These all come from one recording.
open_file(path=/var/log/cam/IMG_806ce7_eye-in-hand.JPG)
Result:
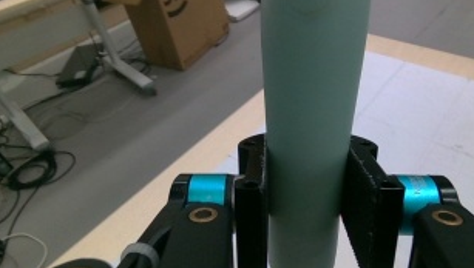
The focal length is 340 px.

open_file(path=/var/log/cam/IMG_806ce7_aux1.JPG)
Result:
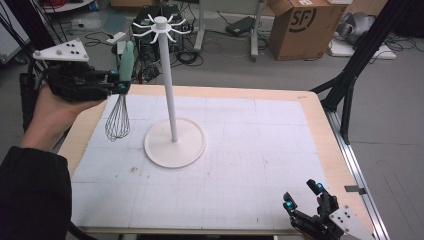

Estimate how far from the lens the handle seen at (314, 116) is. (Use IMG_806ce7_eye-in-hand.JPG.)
0.08 meters
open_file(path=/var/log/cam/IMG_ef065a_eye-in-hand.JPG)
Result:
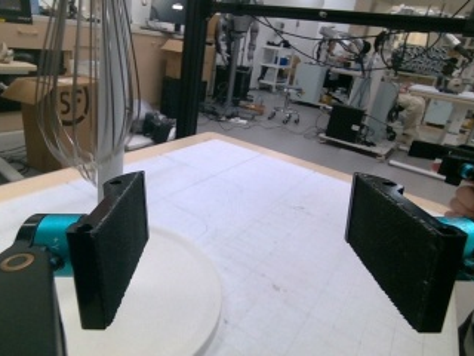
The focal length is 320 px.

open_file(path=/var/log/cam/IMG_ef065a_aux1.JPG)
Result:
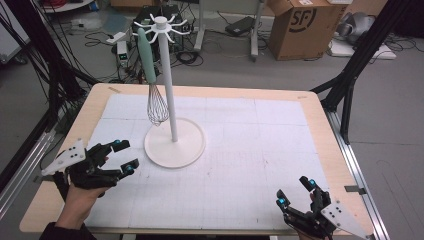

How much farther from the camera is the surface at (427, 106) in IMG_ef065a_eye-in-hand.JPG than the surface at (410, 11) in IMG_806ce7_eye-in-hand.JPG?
2.13 meters
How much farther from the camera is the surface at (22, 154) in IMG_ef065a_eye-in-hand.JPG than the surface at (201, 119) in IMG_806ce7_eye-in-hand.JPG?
0.33 meters
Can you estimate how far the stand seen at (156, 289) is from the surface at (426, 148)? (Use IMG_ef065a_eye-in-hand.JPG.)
0.42 meters
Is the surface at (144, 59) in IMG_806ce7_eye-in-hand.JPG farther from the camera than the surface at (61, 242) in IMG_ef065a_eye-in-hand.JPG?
yes
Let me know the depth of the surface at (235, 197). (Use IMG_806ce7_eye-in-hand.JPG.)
0.08 meters
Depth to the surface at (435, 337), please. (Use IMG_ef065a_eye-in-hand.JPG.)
0.32 meters
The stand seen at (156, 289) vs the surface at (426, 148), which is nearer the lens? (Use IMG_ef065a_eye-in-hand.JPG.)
the stand seen at (156, 289)
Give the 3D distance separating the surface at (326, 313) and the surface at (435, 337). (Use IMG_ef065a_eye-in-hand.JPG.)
0.10 meters
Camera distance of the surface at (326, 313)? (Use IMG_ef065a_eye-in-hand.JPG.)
0.32 meters
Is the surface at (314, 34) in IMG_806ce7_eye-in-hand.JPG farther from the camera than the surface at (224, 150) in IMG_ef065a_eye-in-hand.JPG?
no
